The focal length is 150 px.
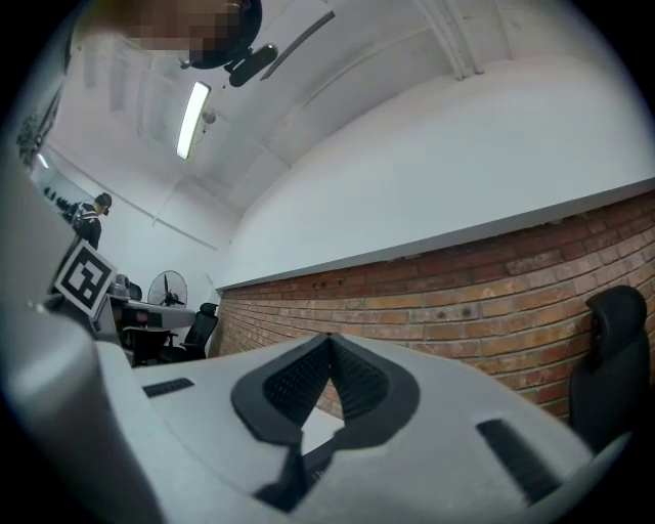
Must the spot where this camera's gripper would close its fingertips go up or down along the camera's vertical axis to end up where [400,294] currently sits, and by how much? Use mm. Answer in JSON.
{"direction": "down", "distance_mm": 84}

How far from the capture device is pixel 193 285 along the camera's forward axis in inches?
85.38

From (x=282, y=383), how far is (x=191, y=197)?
3917 millimetres

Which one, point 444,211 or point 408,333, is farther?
point 408,333

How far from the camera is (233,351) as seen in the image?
128.3 cm

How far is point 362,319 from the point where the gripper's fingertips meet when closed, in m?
0.576

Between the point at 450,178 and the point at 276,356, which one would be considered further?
the point at 450,178

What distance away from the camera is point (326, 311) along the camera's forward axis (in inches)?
30.17

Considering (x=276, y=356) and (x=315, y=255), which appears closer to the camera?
(x=276, y=356)

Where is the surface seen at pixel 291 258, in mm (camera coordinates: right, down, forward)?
(-237, -5, 941)

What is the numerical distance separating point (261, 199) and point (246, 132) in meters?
1.085

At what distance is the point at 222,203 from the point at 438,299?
3.938 meters

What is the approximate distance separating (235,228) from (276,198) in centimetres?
187.9

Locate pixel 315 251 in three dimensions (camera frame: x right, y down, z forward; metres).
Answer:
(-0.071, -0.042, 0.800)

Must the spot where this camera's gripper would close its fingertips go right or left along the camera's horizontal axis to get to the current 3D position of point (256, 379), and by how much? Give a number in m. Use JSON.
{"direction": "left", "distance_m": 0.026}

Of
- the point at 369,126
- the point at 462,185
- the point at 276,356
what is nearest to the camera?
the point at 276,356

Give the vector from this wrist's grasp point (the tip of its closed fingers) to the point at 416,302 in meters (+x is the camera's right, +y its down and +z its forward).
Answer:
(0.325, 0.105, 0.406)

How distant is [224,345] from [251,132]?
272.6cm

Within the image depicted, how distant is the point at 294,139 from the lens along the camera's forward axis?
1.635 meters

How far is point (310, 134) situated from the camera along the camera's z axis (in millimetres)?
1559

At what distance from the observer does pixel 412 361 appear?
0.225 ft

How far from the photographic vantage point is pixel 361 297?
0.674m

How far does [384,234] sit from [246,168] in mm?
2589

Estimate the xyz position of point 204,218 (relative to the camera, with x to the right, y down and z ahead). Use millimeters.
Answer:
(-2529, -825, 2568)

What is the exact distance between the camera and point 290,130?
60.24 inches

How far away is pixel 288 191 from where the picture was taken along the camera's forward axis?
1.568 metres

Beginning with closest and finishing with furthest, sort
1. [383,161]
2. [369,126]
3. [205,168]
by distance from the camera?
[383,161]
[369,126]
[205,168]
